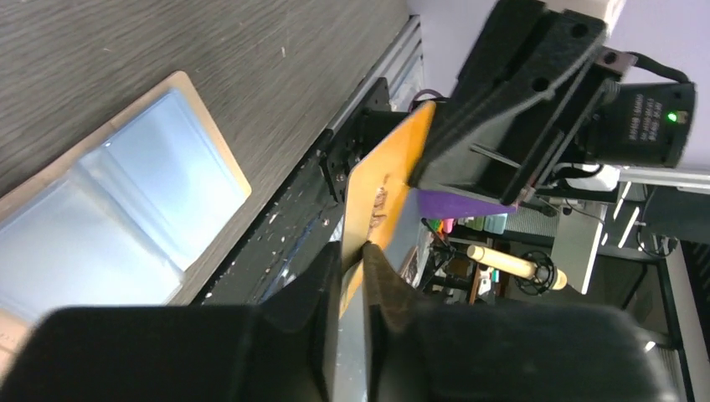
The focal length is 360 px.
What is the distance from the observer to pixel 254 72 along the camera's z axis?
284 mm

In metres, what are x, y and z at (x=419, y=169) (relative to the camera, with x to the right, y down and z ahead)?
(0.027, -0.013, 0.149)

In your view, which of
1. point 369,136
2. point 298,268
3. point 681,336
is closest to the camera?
point 298,268

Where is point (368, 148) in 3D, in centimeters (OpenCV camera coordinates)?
(1.7, -6.6, 45.0)

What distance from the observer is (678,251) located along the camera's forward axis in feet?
14.51

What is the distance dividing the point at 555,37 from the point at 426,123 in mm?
85

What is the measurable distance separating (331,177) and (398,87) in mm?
258

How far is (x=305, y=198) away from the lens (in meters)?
0.38

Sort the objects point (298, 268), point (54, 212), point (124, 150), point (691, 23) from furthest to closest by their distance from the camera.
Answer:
point (691, 23) > point (298, 268) > point (124, 150) > point (54, 212)

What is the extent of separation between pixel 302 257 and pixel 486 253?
0.46 meters

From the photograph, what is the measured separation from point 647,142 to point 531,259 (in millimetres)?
581

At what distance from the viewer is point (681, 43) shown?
0.51 metres

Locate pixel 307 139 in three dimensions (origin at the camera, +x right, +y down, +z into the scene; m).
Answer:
(-0.048, -0.063, 0.367)

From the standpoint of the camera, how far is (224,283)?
28.5 cm

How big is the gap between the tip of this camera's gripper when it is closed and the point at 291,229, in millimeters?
219

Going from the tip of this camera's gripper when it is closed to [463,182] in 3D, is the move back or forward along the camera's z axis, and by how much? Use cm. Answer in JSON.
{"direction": "forward", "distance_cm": 3.6}

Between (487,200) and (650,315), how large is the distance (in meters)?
5.79

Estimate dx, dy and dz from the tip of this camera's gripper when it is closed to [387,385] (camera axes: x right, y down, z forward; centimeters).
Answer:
(0.8, 1.2, -9.1)

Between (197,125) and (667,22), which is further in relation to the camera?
(667,22)

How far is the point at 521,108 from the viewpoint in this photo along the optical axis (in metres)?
0.17

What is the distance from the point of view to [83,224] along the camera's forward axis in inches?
7.08

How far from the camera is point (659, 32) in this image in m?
0.52

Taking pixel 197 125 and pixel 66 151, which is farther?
pixel 197 125

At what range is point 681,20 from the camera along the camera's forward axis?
0.50 meters

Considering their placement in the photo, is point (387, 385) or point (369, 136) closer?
point (387, 385)

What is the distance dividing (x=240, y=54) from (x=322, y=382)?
0.26 metres

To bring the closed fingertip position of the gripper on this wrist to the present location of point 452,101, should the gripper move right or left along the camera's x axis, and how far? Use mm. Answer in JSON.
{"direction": "right", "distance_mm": 49}
